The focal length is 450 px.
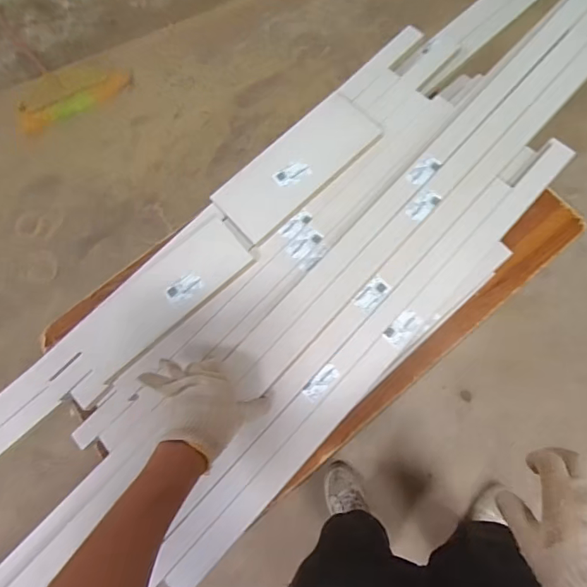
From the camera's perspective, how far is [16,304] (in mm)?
1828

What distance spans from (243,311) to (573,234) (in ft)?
1.960

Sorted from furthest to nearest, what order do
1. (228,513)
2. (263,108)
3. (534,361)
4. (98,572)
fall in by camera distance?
(263,108) > (534,361) > (228,513) > (98,572)

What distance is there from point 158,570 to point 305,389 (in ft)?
1.021

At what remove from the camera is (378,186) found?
28.91 inches

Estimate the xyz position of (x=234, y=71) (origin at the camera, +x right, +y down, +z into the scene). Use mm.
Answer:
(-224, -868, 1720)

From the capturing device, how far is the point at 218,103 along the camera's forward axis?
171.8 centimetres

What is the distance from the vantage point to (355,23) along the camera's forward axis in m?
1.703

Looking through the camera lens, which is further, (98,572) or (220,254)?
(220,254)

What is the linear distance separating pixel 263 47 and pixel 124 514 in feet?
5.557

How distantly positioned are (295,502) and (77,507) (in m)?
0.716

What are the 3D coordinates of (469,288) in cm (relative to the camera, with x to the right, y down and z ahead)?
(28.8, -0.9, 70.0)

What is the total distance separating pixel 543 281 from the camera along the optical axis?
4.384 ft

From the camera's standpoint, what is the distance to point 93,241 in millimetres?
1779

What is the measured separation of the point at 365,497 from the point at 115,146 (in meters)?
1.497

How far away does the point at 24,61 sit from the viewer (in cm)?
165.3

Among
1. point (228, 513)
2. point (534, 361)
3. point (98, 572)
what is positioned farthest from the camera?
point (534, 361)

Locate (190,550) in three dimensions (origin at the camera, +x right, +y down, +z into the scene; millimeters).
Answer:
(-135, 351, 687)

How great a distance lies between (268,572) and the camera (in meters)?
1.262

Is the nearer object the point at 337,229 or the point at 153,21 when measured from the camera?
the point at 337,229

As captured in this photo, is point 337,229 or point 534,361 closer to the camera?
point 337,229

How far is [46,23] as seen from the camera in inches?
62.06

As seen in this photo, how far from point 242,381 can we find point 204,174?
1201mm
